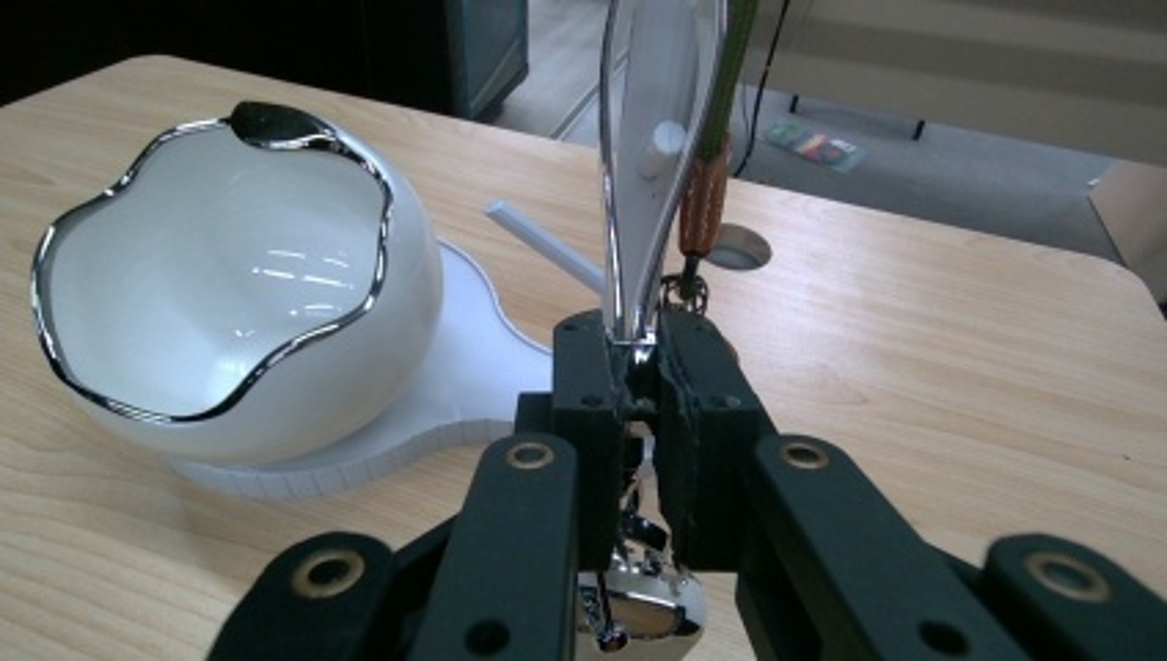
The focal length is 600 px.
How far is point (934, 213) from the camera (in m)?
1.664
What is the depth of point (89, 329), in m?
0.215
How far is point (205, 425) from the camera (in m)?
0.177
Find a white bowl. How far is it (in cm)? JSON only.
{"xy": [238, 279], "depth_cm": 25.8}
